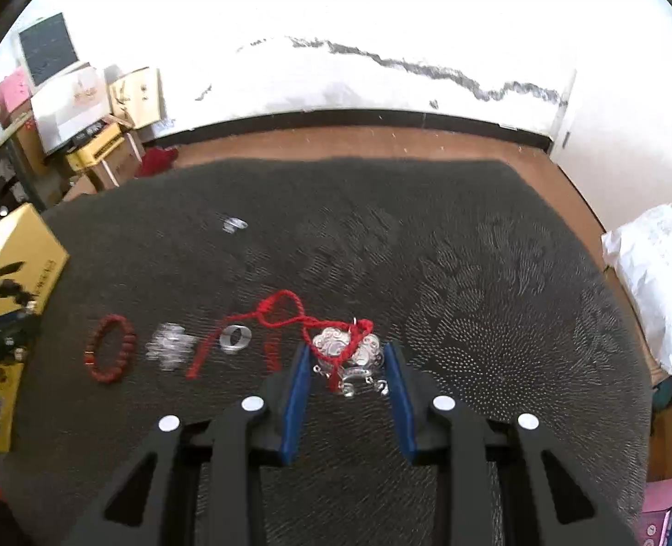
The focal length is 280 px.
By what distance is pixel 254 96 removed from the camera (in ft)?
4.007

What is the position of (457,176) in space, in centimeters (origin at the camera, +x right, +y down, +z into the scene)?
(14.0, -11.3, 29.3)

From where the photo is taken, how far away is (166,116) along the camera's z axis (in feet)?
4.142

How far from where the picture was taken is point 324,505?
11.8cm

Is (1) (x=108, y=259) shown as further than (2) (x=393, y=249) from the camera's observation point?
Yes

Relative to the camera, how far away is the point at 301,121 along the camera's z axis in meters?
1.333

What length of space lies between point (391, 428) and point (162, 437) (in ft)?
0.416

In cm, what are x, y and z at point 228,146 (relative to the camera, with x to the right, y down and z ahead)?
(-58.0, -67.5, 132.9)

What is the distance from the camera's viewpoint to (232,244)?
24.2 cm

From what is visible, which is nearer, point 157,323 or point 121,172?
point 157,323

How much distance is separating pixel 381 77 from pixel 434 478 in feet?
4.827

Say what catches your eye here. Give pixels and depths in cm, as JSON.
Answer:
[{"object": "silver pendant", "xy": [340, 345], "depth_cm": 12.4}]

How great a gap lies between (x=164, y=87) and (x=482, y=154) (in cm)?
174.9

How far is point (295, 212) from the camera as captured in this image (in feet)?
0.858

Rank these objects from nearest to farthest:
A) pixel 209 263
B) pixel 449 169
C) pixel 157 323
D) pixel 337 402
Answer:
pixel 337 402 < pixel 157 323 < pixel 209 263 < pixel 449 169

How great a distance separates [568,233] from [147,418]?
0.429 meters

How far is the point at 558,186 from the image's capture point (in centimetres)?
103.3

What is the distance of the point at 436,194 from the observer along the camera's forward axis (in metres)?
0.271
